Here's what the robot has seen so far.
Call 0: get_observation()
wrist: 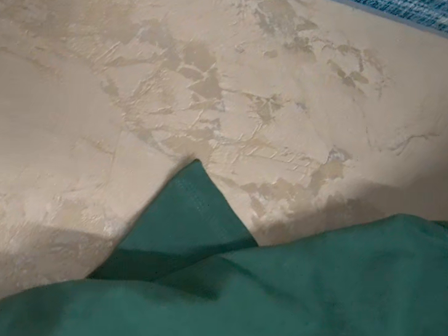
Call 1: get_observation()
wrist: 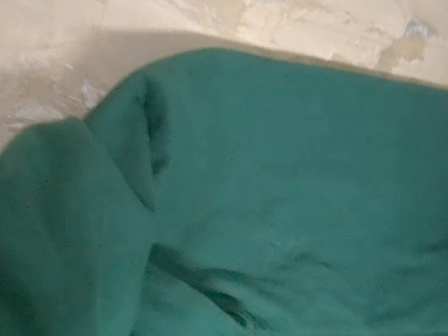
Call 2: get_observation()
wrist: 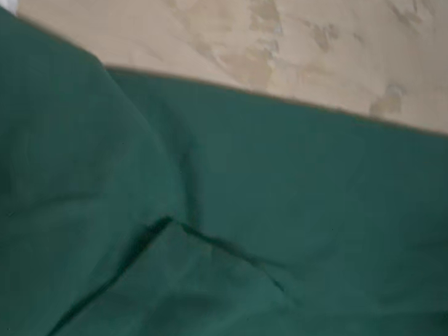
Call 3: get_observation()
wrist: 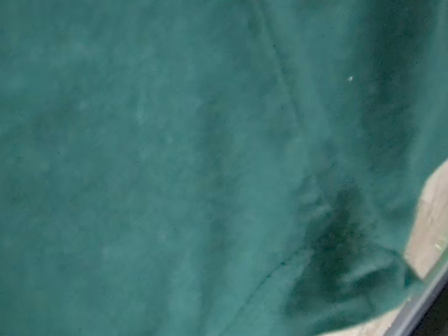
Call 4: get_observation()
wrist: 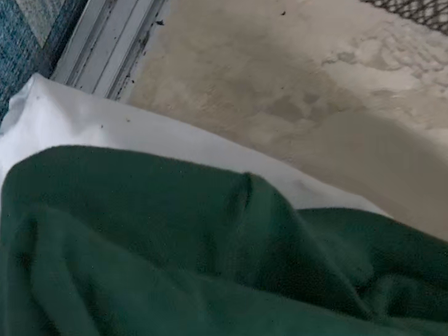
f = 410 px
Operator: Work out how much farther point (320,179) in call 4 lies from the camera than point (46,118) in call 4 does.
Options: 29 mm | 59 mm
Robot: 59 mm
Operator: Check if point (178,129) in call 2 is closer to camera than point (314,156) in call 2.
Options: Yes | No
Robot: Yes
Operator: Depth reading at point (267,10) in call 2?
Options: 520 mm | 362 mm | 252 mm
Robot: 362 mm
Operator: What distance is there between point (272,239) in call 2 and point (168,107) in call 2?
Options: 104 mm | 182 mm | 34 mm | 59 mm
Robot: 104 mm
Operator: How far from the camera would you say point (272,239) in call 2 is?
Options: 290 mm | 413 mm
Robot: 290 mm
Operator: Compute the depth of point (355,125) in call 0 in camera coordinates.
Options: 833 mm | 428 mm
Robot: 428 mm
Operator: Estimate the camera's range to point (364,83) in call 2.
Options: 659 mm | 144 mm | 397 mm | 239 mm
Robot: 397 mm
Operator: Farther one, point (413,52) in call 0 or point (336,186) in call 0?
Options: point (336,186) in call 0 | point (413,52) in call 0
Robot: point (413,52) in call 0
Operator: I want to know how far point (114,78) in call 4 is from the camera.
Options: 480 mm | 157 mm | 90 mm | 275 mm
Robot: 275 mm
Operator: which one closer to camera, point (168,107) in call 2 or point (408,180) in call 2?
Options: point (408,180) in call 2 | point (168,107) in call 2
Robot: point (168,107) in call 2
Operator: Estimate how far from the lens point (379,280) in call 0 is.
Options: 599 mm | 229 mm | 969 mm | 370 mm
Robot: 370 mm
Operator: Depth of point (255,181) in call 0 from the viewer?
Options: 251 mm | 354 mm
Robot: 354 mm
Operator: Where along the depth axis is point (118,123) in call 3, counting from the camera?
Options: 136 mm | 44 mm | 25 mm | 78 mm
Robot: 78 mm
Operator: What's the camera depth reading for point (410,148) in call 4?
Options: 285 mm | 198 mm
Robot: 285 mm
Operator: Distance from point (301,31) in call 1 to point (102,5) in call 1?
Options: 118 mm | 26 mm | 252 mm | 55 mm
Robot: 118 mm
